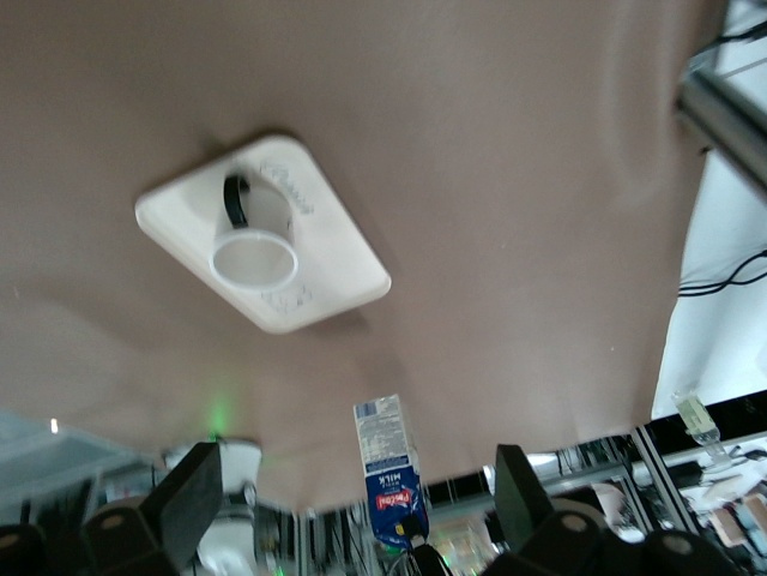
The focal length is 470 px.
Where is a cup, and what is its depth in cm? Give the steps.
Pixel: (254, 257)
Edge pixels: (249, 289), (268, 184)
Span in pixels = √((268 - 249)² + (289 - 184)²) = 107 px
Real span ≈ 12.3 cm
Distance from the camera = focal length · real span / span in pixels = 470 · 12.3 / 107 = 54.0 cm
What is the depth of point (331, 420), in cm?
105.8
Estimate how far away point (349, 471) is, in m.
1.343
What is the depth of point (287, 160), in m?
0.511
